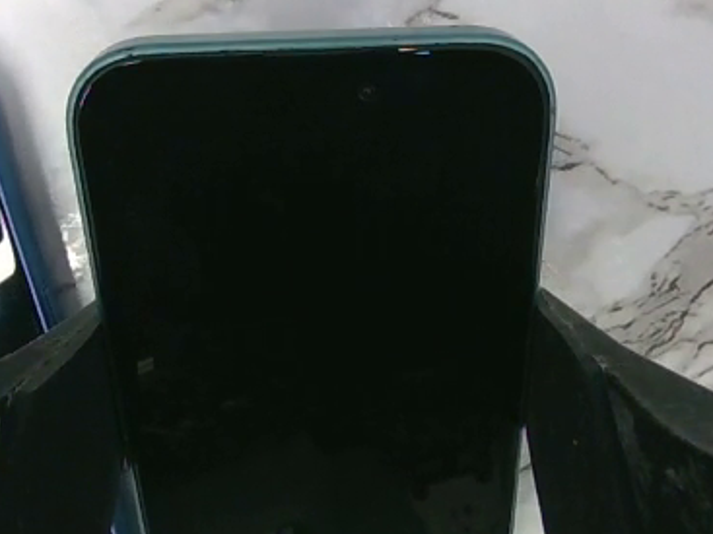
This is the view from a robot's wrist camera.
Input: What is the distance between the camera and the spot at pixel (381, 235)? Reply in plain English.
Output: The z-distance from the camera to the spot at pixel (381, 235) is 0.126 metres.
Input: In this image, is the spot at pixel (529, 323) over 0.3 metres away from the camera? Yes or no?
Output: No.
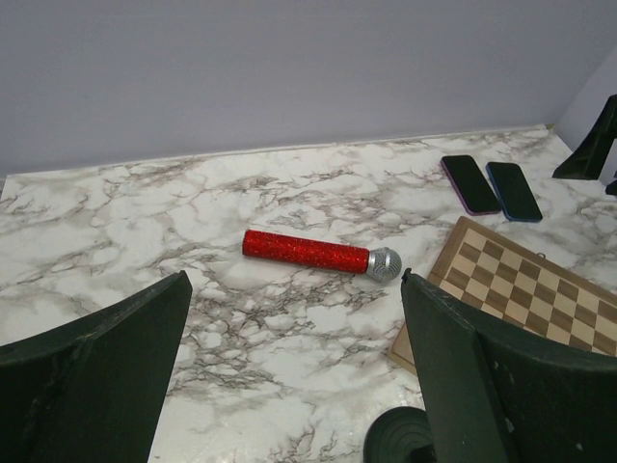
Input: What is the distance between the camera and the spot at pixel (30, 24)? Reply in plain English.
Output: The z-distance from the camera to the spot at pixel (30, 24) is 0.466 metres.
Input: In this image, is the spot at pixel (136, 139) over 0.4 metres away from the camera? Yes or no?
Output: Yes.
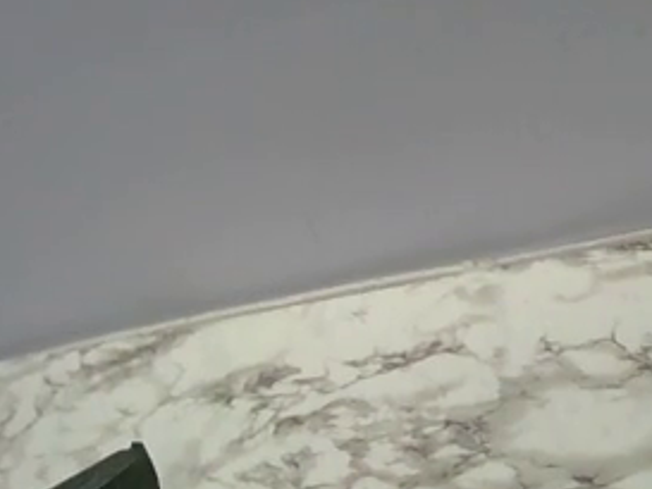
Input: What is the distance between the camera and the spot at pixel (493, 213)? Reply in plain English.
Output: The z-distance from the camera to the spot at pixel (493, 213) is 0.723 metres.
Input: In this image, is the spot at pixel (488, 194) over 0.4 metres away from the camera? Yes or no?
Output: Yes.
